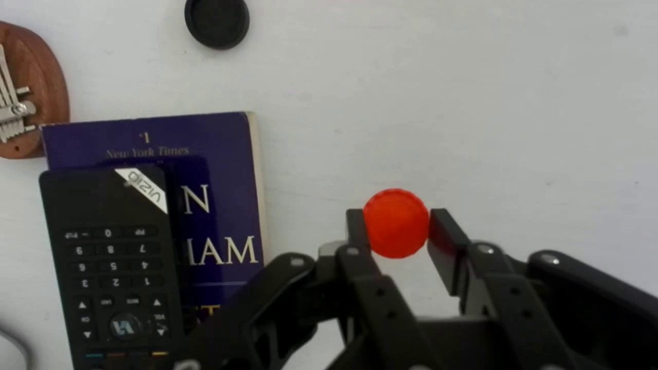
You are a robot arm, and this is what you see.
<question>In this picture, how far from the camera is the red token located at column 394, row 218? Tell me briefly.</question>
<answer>The depth is 6.2 inches.</answer>
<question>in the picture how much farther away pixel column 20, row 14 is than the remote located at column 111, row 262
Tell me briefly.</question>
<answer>I'd say 1.5 inches.</answer>
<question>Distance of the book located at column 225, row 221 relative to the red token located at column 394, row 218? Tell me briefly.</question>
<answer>3.2 inches or so.</answer>
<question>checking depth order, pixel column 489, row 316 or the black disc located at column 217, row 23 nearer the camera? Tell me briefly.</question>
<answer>Pixel column 489, row 316 is nearer the lens.</answer>
